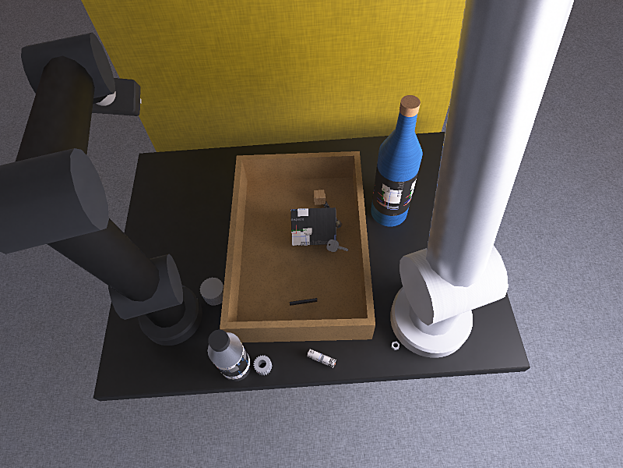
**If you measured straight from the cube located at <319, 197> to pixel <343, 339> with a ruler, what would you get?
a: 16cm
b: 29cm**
b

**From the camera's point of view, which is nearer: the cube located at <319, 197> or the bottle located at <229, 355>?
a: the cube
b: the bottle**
b

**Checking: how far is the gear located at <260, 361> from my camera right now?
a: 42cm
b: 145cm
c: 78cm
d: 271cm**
c

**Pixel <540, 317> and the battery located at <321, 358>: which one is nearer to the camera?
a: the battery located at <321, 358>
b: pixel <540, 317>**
a

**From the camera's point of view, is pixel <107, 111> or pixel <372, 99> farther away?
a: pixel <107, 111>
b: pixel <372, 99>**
b

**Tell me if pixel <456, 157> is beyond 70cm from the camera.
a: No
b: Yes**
a

